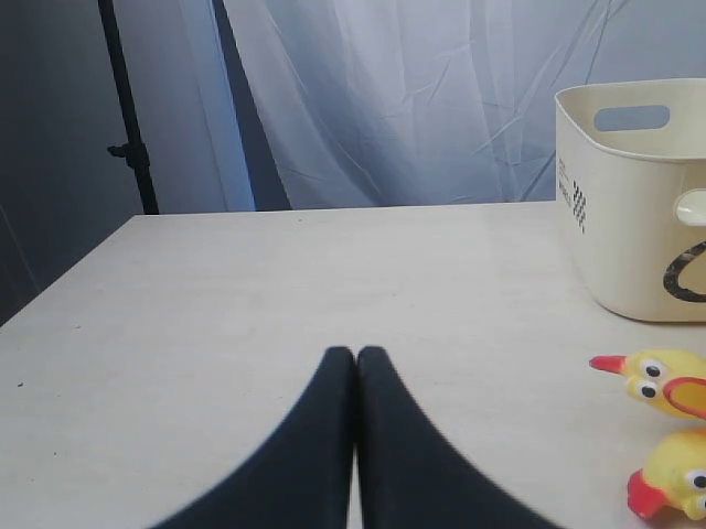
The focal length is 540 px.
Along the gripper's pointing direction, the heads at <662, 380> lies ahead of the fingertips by 14 centimetres.
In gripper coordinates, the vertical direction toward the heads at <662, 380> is down.
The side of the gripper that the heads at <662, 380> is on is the right.
